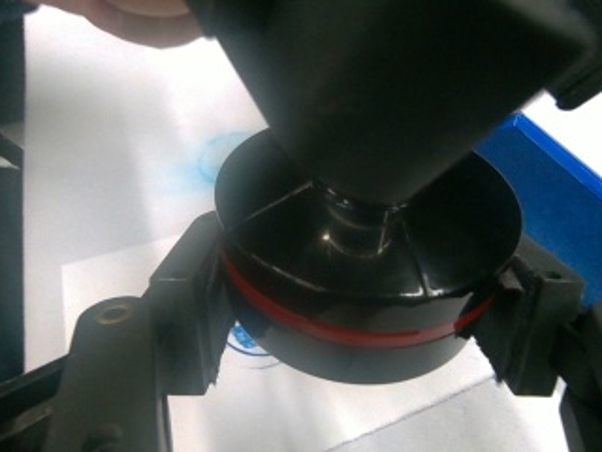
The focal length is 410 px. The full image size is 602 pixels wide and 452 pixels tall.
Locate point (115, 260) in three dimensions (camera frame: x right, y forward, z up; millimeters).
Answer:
(-79, 176, -15)

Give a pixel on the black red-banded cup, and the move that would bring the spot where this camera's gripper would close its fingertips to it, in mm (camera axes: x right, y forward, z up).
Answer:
(367, 283), offset (-1, -45, -3)

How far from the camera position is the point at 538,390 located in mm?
75

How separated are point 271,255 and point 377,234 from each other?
0.060 feet

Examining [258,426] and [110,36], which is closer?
[258,426]

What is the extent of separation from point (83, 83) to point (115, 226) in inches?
4.91

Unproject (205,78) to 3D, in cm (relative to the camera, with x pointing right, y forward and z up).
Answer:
(-6.2, 27.0, 9.7)

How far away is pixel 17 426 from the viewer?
6.1cm

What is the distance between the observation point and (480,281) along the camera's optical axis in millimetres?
70

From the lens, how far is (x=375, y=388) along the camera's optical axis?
146 mm

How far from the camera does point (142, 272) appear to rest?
0.568 feet

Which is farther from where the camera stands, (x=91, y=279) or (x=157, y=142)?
(x=157, y=142)

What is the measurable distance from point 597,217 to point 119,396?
0.698 ft

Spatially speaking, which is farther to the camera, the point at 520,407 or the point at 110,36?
the point at 110,36

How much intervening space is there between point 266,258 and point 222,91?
0.706 ft

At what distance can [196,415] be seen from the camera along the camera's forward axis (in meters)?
0.138

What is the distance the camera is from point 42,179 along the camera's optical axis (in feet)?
0.672

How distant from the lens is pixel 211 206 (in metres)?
0.198
